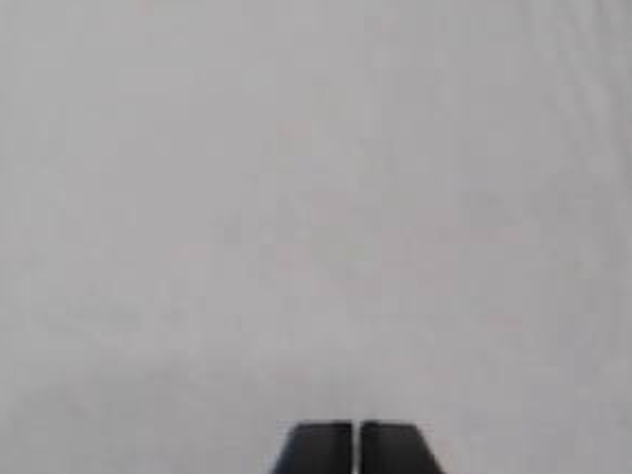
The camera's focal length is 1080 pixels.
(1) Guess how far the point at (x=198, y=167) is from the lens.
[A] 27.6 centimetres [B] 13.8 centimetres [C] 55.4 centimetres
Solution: A
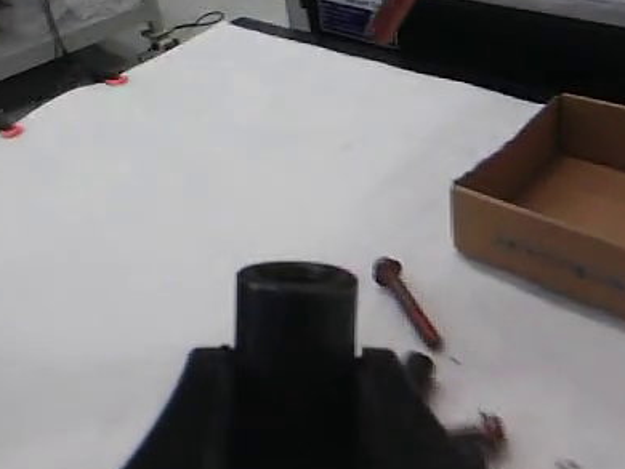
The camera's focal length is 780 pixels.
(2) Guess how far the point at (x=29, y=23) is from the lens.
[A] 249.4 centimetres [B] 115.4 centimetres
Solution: A
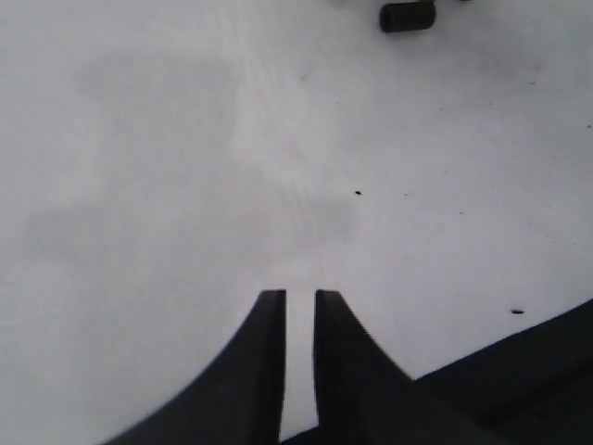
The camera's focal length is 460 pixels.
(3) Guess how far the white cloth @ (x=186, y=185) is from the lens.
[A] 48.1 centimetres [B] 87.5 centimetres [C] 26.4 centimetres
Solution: C
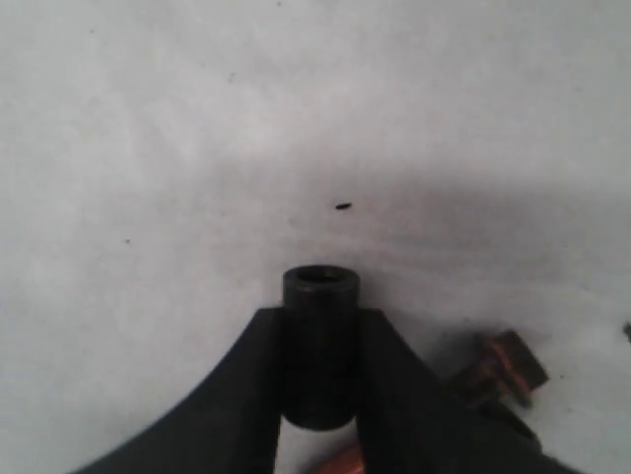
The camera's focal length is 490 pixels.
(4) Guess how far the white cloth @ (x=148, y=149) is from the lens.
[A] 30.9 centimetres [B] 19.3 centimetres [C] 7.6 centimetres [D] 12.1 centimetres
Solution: D
